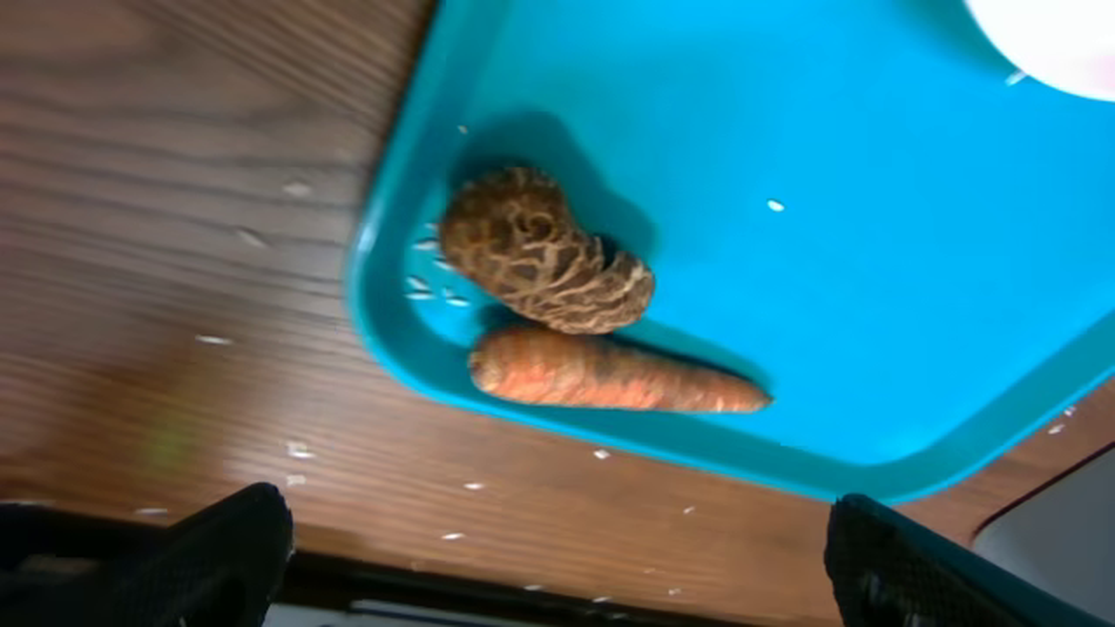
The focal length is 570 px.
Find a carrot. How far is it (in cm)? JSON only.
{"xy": [540, 366], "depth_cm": 17.7}
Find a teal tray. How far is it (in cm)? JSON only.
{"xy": [903, 298], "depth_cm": 21.5}
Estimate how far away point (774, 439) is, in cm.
26.1
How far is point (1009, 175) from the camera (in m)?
0.186
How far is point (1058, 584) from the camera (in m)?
0.314
